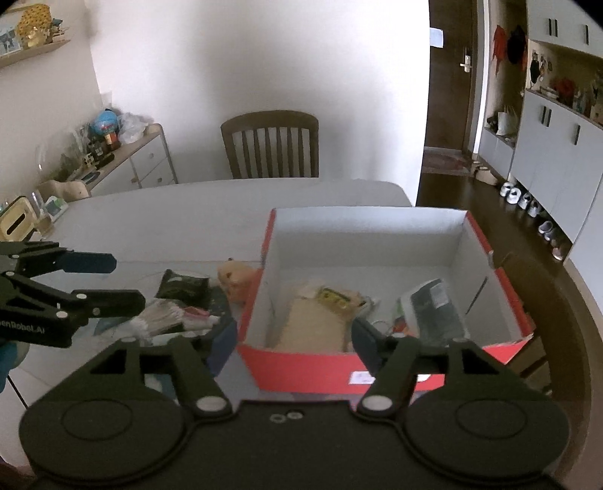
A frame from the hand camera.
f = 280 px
Input: Give me the direct distance from the dark pouch seen at (182, 286) to the dark-and-white pack seen at (433, 305). Reply in plain English.
Output: 33.8 centimeters
Input: How broad is the dark pouch? Reply in plain English.
Output: Best guess: 4.5 centimeters.
Input: Order the pink-and-white packet seen at (197, 318) and the white table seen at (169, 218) by distance to the camera: which is closest? Reply in plain English.
Output: The pink-and-white packet sits closer.
Input: The orange plush toy and the yellow packet seen at (332, 296): which is further from the camera? Reply in plain English.
Output: That would be the orange plush toy.
